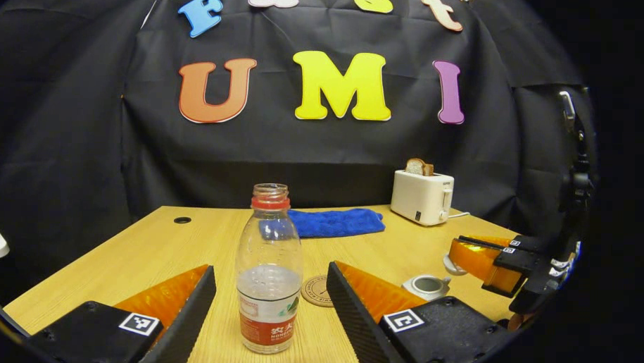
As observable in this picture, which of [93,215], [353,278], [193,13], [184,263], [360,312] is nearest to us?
[360,312]

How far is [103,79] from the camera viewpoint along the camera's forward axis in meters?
0.397

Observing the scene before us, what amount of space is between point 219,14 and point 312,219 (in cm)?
95.3

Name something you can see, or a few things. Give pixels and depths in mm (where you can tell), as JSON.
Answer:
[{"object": "coaster", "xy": [316, 290], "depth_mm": 301}, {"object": "uncapped water bottle", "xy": [268, 270]}]

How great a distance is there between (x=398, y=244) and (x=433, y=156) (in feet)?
1.540

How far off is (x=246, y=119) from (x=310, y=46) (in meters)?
0.383

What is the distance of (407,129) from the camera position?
2.439 feet

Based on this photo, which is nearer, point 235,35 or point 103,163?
point 103,163

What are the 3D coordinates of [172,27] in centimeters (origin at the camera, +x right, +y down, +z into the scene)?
(-56.8, -73.3, 54.7)

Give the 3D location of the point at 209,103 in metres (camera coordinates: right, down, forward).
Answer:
(-0.364, -0.296, 0.630)

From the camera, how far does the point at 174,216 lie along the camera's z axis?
53.6cm

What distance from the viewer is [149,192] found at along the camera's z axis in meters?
0.623

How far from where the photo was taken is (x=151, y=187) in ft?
2.049

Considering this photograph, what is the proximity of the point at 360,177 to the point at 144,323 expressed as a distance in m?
0.735

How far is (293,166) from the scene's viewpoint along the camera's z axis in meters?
0.699

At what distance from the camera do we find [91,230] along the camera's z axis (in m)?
0.405

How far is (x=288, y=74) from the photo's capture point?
26.08 inches

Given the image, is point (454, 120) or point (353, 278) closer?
point (353, 278)
